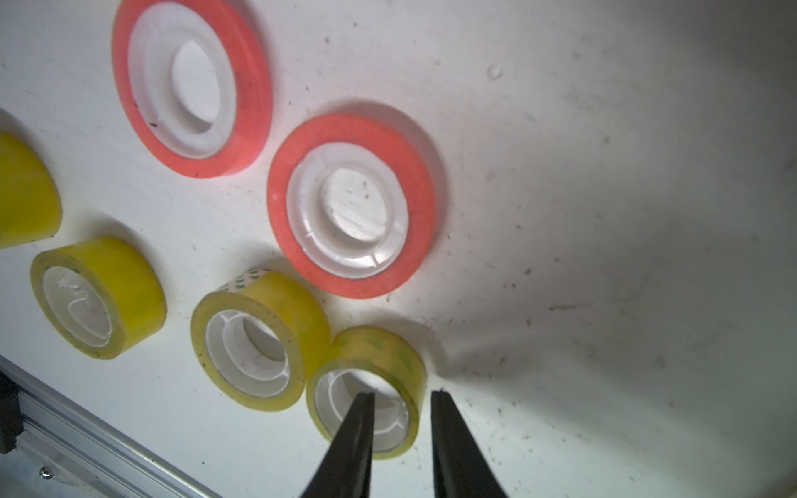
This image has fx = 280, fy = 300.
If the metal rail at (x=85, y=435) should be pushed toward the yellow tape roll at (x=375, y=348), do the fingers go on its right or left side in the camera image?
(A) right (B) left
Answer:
B
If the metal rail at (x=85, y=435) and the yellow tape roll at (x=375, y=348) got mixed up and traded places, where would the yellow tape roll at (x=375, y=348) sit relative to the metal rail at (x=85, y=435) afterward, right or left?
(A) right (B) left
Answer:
B
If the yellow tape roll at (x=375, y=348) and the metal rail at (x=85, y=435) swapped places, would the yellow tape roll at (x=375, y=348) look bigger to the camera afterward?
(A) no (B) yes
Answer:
A
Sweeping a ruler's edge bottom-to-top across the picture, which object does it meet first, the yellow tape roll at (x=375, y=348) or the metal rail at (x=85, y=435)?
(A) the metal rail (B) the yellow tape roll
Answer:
A
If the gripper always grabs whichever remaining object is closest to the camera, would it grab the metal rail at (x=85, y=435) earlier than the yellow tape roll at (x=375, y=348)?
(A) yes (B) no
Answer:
B
